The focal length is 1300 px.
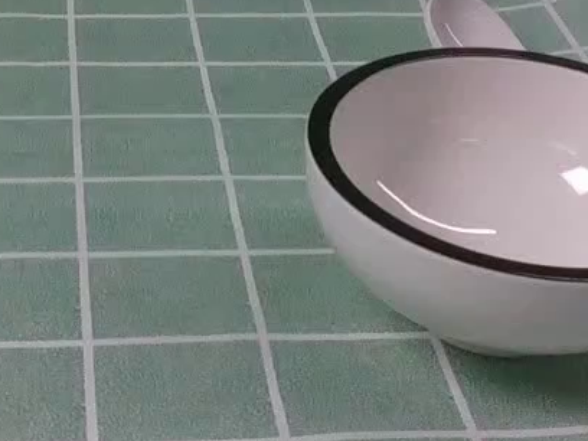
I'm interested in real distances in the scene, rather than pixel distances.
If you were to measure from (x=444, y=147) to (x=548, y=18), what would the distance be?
6.50 inches

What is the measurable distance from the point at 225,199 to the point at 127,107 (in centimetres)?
6.5

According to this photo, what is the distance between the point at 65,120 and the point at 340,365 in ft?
0.489

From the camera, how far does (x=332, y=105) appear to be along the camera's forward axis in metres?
0.365

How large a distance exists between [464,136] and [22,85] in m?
0.166

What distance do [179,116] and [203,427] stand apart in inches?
6.09

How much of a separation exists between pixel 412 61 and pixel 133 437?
140 mm

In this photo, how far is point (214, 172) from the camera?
16.90 inches

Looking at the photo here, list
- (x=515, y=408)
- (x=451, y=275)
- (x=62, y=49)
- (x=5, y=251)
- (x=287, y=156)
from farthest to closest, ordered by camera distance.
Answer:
(x=62, y=49), (x=287, y=156), (x=5, y=251), (x=515, y=408), (x=451, y=275)

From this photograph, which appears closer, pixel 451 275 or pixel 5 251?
pixel 451 275

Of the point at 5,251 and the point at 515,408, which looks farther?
the point at 5,251

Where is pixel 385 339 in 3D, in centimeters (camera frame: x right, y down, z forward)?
(2.5, 3.3, 36.7)

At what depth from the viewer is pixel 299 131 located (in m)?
0.454

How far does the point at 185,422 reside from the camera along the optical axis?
33.2cm

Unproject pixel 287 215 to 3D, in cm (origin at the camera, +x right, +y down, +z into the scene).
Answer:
(-0.2, -0.2, 41.1)

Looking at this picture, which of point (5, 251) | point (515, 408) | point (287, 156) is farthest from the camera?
point (287, 156)

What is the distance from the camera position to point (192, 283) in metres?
0.380

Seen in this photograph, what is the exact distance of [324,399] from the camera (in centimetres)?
34.4

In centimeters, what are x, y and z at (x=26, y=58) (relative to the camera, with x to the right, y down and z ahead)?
(-10.0, -6.1, 48.1)

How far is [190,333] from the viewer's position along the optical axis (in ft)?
1.187

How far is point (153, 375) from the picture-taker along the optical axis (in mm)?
346

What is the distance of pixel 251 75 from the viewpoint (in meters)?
0.484

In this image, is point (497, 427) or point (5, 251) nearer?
point (497, 427)
